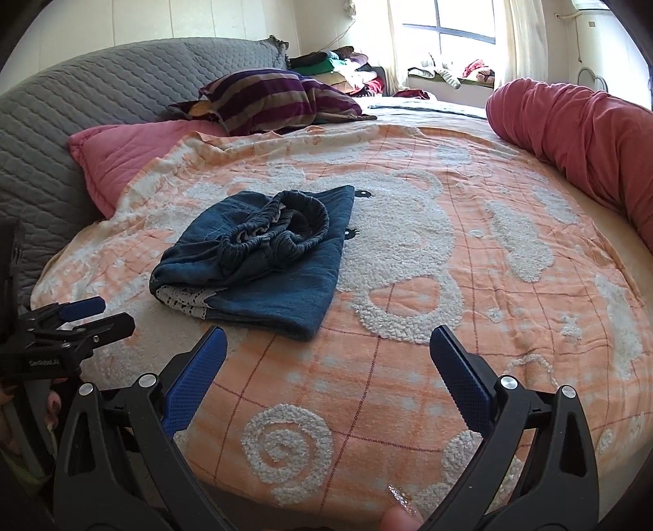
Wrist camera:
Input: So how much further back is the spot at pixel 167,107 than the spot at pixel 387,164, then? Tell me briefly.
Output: The spot at pixel 167,107 sits 20 cm further back.
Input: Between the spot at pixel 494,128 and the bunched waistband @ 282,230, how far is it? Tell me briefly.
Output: Best guess: 89 cm.
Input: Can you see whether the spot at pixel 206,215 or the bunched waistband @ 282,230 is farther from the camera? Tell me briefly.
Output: It would be the spot at pixel 206,215.
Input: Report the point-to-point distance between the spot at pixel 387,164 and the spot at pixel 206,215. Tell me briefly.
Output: It comes to 36 cm.
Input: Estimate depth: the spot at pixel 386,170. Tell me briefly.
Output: Close to 45 cm.
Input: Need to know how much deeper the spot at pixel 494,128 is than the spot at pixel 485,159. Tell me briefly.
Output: 17 cm, approximately.
